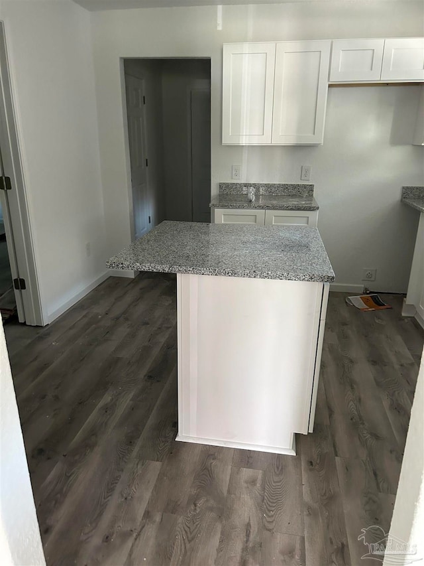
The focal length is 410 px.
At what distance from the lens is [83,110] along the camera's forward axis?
3.67 metres

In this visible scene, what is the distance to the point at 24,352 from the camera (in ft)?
9.17

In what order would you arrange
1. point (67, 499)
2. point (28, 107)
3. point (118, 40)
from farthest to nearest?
point (118, 40) > point (28, 107) > point (67, 499)

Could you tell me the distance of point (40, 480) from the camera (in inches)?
69.5

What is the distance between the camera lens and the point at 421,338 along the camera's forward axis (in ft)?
9.97

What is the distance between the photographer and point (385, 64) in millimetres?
3107

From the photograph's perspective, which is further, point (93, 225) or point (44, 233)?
point (93, 225)

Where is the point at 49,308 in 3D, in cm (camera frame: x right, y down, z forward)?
(-128, 20, 325)

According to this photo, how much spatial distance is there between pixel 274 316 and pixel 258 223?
71.2 inches

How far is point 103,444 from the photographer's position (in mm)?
1975

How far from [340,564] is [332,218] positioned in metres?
2.94

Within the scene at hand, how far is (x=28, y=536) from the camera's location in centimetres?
92

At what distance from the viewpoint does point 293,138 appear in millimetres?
3383

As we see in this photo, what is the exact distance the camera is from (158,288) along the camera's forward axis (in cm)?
404

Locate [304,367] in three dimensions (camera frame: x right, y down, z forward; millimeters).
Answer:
(406, 372, 1816)

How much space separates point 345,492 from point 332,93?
10.1 ft

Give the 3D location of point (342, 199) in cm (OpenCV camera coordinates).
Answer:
(119, -76, 376)

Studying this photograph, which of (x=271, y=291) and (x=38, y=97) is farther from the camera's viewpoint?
(x=38, y=97)

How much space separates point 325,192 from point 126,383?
8.10ft

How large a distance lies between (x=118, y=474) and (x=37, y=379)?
3.20ft

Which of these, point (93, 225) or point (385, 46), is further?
point (93, 225)

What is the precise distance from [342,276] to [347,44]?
1945 millimetres

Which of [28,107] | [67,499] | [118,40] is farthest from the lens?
[118,40]
